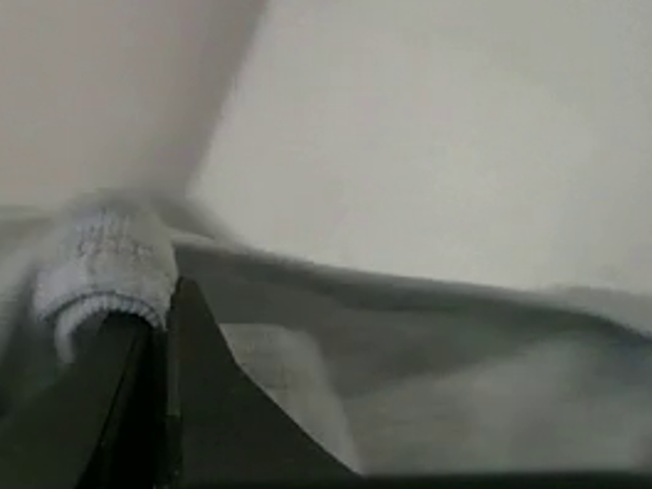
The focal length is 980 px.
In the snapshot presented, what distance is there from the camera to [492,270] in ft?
1.252

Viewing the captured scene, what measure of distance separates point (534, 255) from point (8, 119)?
0.452 m

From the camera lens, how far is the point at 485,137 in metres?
0.409

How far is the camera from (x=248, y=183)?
595mm

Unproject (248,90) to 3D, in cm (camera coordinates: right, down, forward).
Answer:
(-5.2, -10.2, 63.8)

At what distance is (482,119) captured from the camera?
414 millimetres

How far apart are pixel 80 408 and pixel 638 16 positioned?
0.308 metres

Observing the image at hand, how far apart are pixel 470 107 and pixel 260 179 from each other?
187 mm

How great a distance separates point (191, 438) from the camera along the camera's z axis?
0.087 metres

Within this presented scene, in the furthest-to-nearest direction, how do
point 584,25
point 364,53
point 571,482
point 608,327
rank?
point 364,53, point 584,25, point 608,327, point 571,482

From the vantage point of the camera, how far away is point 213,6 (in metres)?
0.721

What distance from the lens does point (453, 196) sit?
0.416 metres

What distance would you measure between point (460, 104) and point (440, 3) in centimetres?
6.4

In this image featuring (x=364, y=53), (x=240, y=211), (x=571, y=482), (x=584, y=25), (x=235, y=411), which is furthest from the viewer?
(x=240, y=211)

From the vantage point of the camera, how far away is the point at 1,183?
2.289ft

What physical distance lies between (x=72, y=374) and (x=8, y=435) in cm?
1.7

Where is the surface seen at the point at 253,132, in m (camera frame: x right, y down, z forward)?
(-0.046, -0.071, 0.610)

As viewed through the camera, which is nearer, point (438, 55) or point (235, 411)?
point (235, 411)

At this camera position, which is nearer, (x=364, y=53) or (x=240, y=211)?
(x=364, y=53)

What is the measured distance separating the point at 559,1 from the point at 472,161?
72mm

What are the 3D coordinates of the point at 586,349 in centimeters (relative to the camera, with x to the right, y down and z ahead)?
(7.5, 3.0, 29.8)

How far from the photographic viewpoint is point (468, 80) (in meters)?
0.430

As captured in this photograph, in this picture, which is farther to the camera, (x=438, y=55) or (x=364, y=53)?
(x=364, y=53)
